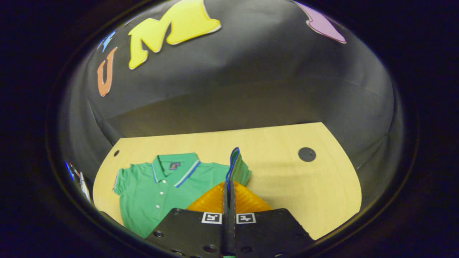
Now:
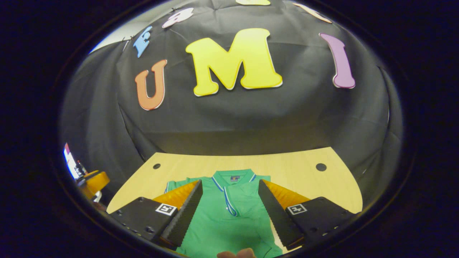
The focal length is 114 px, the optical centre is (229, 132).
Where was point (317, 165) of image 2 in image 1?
[301, 151]
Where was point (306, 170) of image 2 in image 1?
[282, 157]
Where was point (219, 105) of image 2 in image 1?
[150, 72]
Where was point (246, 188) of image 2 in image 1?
[184, 180]
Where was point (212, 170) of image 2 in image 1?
[154, 155]
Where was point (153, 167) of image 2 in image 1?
[114, 154]
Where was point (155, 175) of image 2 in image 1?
[114, 162]
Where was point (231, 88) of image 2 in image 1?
[158, 50]
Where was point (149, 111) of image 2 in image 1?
[105, 96]
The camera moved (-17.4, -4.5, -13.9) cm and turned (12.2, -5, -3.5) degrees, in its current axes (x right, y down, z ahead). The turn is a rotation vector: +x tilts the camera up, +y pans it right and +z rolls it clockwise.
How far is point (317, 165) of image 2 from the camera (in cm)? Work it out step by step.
Same point in image 1: (301, 151)
Lens distortion: too large to triangulate
Estimated depth ≈ 38.3 cm
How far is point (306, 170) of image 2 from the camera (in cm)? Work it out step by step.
Same point in image 1: (282, 157)
Lens distortion: too large to triangulate
Estimated depth ≈ 38.2 cm
